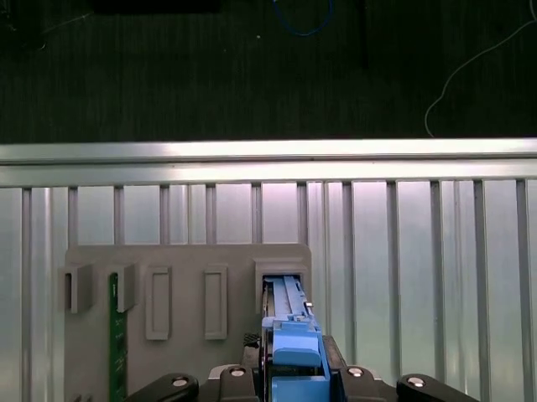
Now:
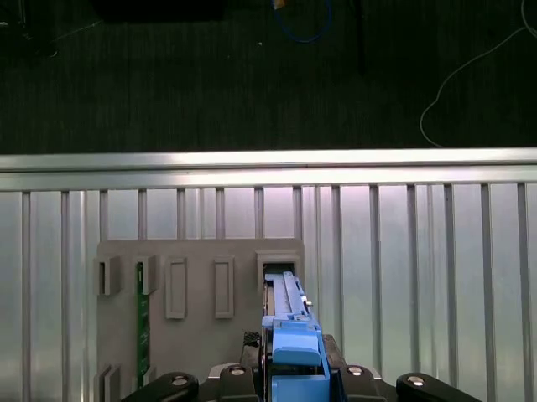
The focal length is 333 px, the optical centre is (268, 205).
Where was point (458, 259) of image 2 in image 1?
[490, 267]
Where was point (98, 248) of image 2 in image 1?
[66, 255]
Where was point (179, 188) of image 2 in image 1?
[162, 185]
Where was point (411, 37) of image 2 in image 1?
[416, 30]
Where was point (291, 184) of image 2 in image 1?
[295, 180]
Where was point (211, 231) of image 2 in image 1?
[200, 235]
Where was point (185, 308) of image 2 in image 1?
[170, 327]
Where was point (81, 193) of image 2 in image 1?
[46, 190]
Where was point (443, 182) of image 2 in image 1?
[472, 178]
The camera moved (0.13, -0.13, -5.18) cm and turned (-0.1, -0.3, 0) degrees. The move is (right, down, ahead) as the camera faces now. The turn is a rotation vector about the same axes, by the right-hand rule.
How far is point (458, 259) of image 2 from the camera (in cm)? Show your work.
In image 1: (490, 267)
Lens distortion: small
Without the rotation = (490, 267) rotated by (0.1, 0.3, 0) degrees = (492, 267)
Parallax in x = 492 − 458 = 34 px
Pixels from centre = 492 − 268 = 224 px
Depth = (focal length × move right − pixels from centre × move ahead) / parallax = (333 × 0.13 − 224 × (-5.18)) / 34 = (43.29 − (-1160.32)) / 34 = 1203.61 / 34 = 35.4 cm
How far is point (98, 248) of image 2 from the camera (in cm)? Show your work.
In image 1: (66, 255)
Lens distortion: small
Without the rotation = (66, 255) rotated by (0.1, 0.3, 0) degrees = (68, 254)
Parallax in x = 68 − 98 = -30 px
Pixels from centre = 68 − 268 = -200 px
Depth = (focal length × move right − pixels from centre × move ahead) / parallax = (333 × 0.13 − (-200) × (-5.18)) / (-30) = (43.29 − 1036) / (-30) = -992.71 / (-30) = 33.1 cm
